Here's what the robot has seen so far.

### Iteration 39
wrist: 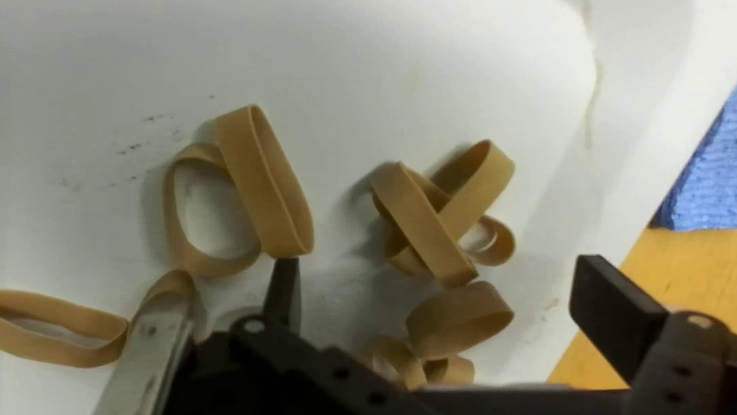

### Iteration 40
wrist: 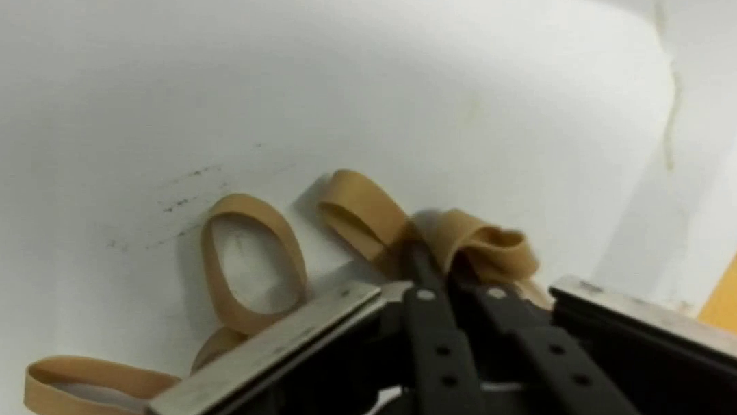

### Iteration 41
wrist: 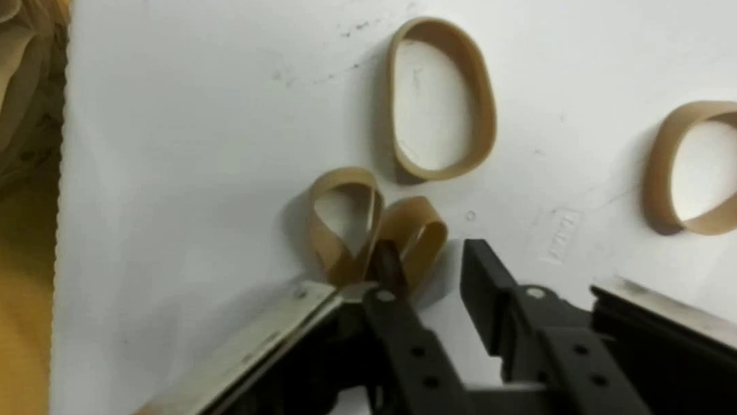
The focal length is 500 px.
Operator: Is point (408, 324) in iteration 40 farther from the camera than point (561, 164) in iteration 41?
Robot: no
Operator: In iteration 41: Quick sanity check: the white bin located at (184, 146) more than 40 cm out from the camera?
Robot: no
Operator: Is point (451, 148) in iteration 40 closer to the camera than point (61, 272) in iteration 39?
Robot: yes
